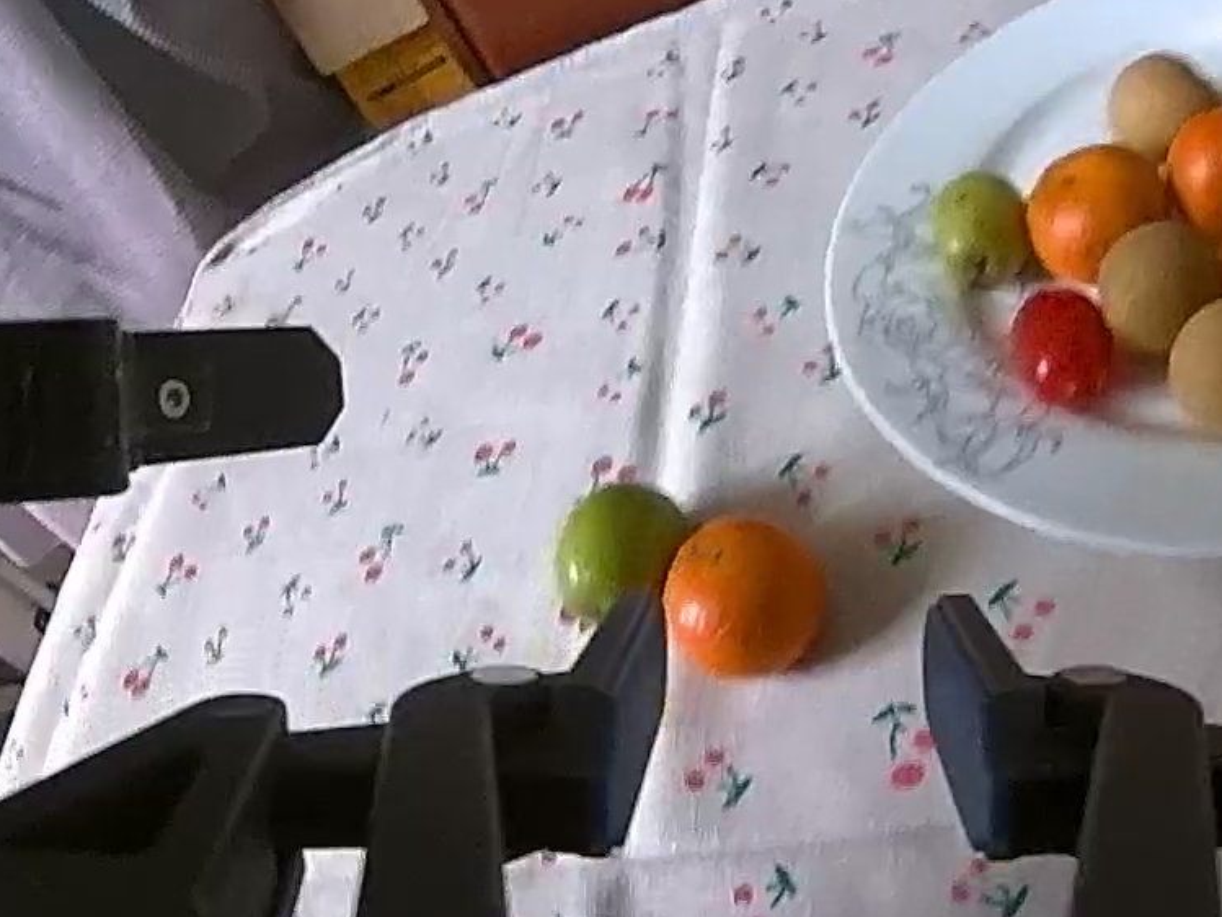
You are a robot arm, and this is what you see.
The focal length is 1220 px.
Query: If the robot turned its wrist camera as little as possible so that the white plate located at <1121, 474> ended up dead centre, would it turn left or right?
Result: Right.
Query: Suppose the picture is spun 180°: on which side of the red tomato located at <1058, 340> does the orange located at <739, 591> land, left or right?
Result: Right.
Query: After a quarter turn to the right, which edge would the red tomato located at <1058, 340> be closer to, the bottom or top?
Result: Bottom.
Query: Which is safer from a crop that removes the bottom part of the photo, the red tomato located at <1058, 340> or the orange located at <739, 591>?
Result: The red tomato.
